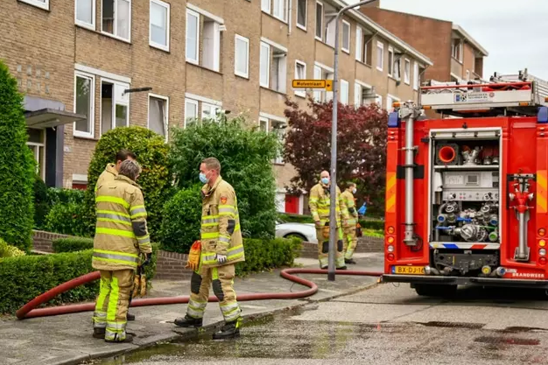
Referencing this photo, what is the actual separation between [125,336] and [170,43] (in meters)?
18.9

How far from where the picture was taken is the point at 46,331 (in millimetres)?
9262

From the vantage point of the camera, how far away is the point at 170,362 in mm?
7936

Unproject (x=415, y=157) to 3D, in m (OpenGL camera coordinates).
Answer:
(2.08, 0.36, -12.84)

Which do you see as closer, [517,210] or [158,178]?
[517,210]

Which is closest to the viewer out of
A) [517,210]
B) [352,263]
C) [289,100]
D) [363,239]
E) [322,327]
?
[322,327]

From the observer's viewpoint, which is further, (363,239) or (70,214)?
(363,239)

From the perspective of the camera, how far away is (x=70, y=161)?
22.3m

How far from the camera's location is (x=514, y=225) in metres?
12.2

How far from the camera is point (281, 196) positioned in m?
35.0

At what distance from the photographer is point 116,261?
29.0 feet

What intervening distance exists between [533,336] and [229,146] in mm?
8633

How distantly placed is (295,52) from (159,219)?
2059cm

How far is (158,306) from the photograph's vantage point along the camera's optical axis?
11.6 metres

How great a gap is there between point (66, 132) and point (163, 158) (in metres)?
6.38

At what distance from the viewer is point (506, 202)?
12.2 metres

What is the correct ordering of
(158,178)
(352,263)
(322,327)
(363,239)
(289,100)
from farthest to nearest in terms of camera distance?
(289,100) > (363,239) > (352,263) > (158,178) > (322,327)

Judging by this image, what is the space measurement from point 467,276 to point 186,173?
6505 mm

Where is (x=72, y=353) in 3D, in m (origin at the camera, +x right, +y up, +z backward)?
(-1.89, -1.60, -8.17)

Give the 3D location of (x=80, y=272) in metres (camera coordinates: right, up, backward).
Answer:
(-2.55, -1.19, -11.54)

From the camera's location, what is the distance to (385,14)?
5694cm

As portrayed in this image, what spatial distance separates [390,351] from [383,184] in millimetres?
20798
